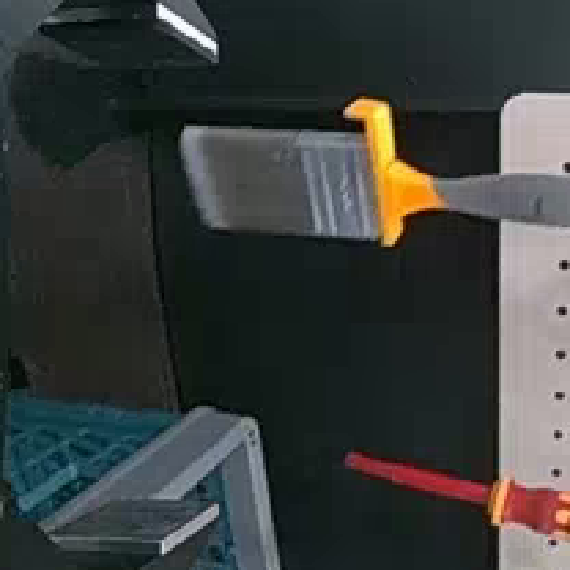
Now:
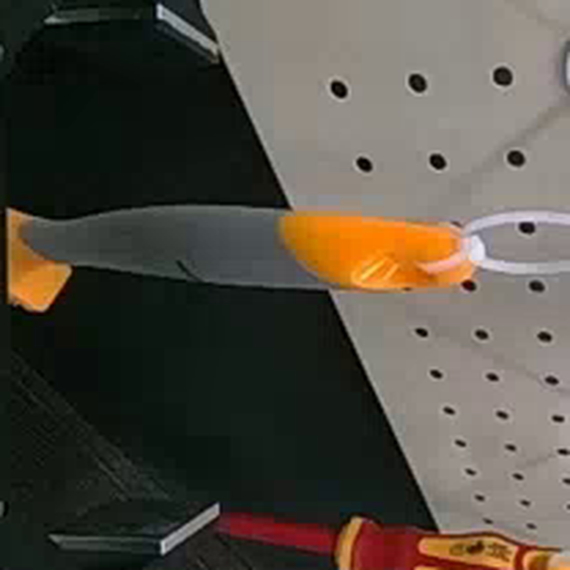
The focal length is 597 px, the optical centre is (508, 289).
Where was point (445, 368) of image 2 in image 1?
[568, 390]
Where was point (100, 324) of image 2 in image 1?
[268, 342]
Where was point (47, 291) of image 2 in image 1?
[394, 233]
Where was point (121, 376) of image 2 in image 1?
[255, 398]
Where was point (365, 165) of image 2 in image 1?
hidden
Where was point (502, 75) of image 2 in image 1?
out of view
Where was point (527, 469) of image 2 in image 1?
out of view
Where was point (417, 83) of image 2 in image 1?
out of view
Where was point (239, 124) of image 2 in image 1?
hidden
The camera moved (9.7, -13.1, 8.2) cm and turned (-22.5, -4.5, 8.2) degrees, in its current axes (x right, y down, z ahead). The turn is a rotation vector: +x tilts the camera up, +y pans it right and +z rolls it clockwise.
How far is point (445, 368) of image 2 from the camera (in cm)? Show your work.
In image 1: (568, 390)
Lens distortion: small
With the camera's turn undone = (568, 390) rotated by (22.5, 4.5, -8.2) degrees = (614, 139)
Parallax in y = 139 - 368 = -229 px
Pixels from centre = 139 - 289 = -150 px
Depth = (focal length * move down - pixels from centre * move ahead) / parallax = (597 * (-13.1) - (-150) * 8.2) / (-229) = (-7820.7 - (-1230)) / (-229) = -6590.7 / (-229) = 28.8 cm
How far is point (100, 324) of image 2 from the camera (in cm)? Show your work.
In image 1: (268, 342)
Lens distortion: small
With the camera's turn undone = (268, 342) rotated by (22.5, 4.5, -8.2) degrees = (307, 136)
Parallax in x = 307 - 100 = 207 px
Pixels from centre = 307 - 508 = -201 px
Depth = (focal length * move right - pixels from centre * move ahead) / parallax = (597 * 9.7 - (-201) * 8.2) / 207 = (5790.9 - (-1648.2)) / 207 = 7439.1 / 207 = 35.9 cm
